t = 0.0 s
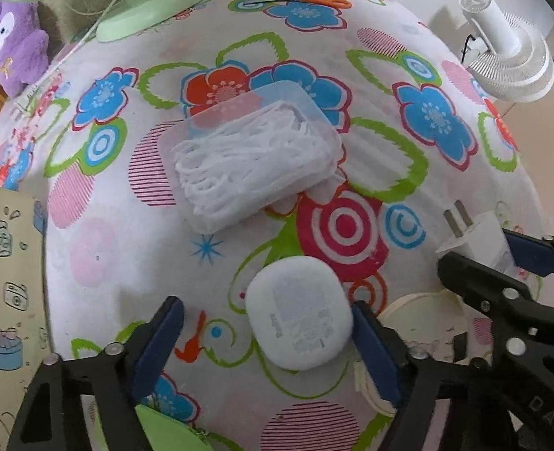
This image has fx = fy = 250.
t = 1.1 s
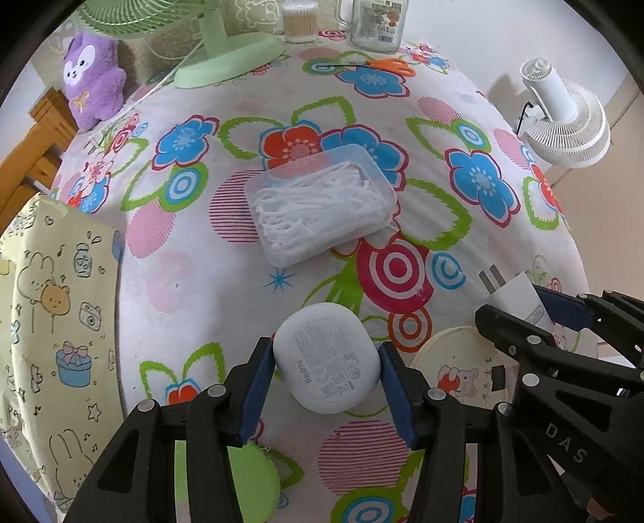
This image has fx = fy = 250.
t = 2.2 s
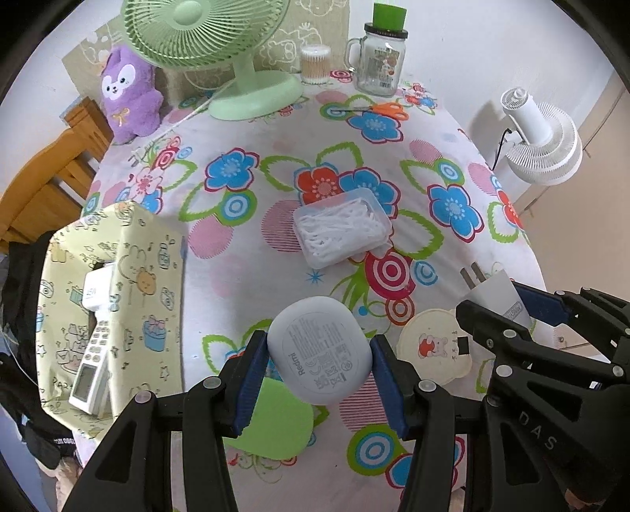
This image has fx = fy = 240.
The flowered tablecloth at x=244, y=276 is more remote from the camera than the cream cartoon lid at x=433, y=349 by 3 centimeters.
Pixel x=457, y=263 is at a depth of 23 centimeters.
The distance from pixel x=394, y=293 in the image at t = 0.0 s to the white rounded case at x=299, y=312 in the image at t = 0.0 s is 6 centimeters.
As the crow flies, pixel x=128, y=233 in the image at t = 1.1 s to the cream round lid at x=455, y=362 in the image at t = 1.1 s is 27 centimeters.
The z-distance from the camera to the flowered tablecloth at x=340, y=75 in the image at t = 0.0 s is 16 centimeters.
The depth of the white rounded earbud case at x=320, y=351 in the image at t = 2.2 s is 10 centimeters.
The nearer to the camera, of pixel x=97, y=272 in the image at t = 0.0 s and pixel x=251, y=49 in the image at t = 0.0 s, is pixel x=97, y=272 in the image at t = 0.0 s.
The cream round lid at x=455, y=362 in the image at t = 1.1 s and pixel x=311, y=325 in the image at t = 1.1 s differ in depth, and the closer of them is pixel x=311, y=325 in the image at t = 1.1 s.
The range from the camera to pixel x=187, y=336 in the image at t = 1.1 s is 14 centimeters.
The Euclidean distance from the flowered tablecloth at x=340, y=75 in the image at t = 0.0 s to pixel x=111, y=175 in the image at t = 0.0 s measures 18 centimeters.
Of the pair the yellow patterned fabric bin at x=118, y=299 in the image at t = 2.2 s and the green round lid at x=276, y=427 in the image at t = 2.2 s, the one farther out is the green round lid.
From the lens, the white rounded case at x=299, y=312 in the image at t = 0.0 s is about 10 centimeters away.
